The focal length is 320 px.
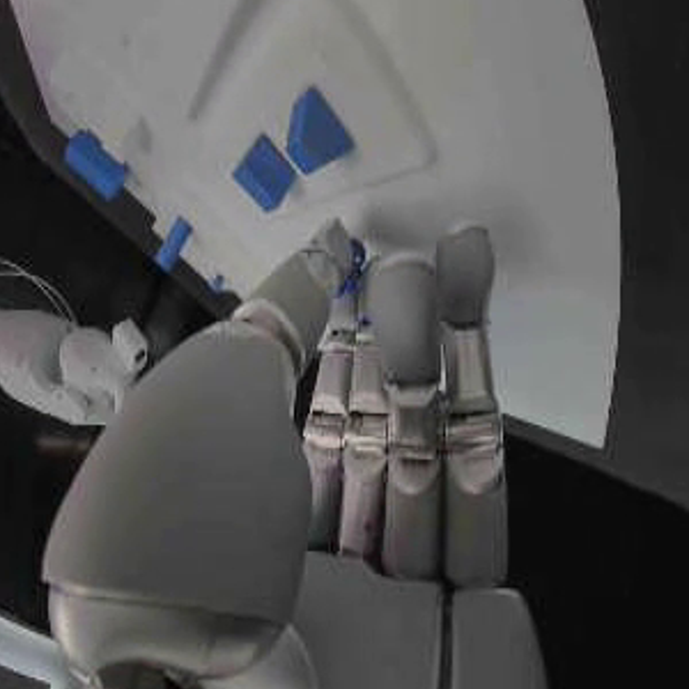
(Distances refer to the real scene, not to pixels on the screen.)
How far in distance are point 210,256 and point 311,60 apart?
0.220m

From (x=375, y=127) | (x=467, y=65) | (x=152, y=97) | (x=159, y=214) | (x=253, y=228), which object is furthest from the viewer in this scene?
(x=159, y=214)

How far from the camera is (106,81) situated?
0.121 m

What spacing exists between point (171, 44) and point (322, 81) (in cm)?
6.6

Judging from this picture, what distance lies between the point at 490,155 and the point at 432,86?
0.92 inches

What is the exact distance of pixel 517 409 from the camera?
18.3 centimetres

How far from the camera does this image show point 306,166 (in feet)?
0.297

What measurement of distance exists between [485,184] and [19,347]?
48.1cm

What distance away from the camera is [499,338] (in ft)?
0.490

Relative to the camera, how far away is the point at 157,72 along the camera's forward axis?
104 mm

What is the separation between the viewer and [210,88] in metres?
0.110

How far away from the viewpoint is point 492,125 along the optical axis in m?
0.077

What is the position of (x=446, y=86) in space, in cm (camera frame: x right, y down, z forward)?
(3.1, -5.7, 7.5)

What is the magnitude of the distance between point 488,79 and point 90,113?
232mm

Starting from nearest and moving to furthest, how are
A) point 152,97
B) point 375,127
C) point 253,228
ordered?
point 375,127, point 152,97, point 253,228

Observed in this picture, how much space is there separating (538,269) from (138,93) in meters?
0.205

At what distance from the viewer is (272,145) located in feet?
0.376

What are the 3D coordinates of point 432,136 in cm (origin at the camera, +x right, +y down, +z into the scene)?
(3.0, -5.2, 9.0)

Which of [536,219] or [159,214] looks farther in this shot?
[159,214]

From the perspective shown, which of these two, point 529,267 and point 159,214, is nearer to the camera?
point 529,267

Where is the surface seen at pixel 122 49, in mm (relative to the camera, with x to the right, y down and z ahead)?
(-96, -117, 97)

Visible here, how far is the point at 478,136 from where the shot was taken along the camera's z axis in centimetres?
8.2

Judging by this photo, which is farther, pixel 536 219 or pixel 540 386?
pixel 540 386
